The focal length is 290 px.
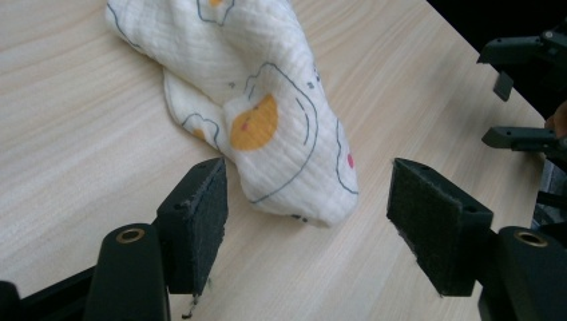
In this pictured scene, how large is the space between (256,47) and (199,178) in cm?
8.9

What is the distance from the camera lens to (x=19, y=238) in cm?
13.5

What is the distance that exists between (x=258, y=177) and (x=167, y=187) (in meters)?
0.060

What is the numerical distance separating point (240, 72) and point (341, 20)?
161 millimetres

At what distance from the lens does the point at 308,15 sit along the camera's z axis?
0.881ft

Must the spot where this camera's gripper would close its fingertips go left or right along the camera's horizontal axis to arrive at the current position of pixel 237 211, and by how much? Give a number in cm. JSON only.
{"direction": "left", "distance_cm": 3.8}

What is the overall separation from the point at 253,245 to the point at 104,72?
140 millimetres

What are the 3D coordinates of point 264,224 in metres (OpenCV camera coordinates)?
(-0.012, 0.039, 0.180)

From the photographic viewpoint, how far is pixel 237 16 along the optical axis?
15.0 cm

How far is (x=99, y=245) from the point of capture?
14.5cm

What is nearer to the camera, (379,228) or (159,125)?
(159,125)

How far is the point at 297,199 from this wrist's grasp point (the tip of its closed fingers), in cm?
3.2

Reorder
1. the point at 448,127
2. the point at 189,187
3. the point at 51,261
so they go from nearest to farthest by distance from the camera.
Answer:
the point at 189,187 → the point at 51,261 → the point at 448,127

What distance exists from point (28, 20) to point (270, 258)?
0.203 meters

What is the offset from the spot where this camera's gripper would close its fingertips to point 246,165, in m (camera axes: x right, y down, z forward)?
(-0.028, -0.005, 0.033)

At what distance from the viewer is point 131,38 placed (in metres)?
0.172

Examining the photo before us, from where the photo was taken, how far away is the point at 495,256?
66 mm

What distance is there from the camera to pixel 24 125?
0.499ft

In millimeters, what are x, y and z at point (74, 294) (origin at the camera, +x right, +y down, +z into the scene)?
(-44, 28, 61)

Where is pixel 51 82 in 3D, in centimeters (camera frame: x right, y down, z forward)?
(-13.3, -4.5, 16.4)

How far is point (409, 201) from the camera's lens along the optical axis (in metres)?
0.091

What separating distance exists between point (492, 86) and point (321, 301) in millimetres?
329

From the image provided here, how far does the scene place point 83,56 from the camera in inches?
6.95

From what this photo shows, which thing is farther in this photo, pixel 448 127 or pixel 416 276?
pixel 448 127

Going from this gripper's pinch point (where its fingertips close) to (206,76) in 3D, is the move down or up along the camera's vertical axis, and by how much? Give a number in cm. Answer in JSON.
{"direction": "up", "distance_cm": 5.8}

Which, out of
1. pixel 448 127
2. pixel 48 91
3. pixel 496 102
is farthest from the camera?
pixel 496 102

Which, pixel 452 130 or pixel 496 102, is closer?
pixel 452 130
